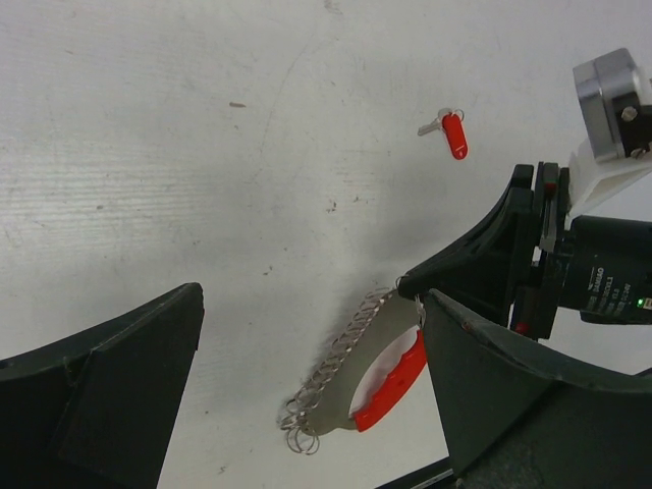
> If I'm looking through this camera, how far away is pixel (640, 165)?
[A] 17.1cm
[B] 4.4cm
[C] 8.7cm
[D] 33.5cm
[A]
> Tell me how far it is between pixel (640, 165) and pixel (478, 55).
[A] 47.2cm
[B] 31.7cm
[B]
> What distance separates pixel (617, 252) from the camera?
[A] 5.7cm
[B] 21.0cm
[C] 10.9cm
[B]
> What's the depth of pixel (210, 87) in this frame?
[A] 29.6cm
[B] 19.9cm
[A]
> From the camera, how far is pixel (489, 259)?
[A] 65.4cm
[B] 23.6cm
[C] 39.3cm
[B]
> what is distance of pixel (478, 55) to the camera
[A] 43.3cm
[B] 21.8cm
[A]
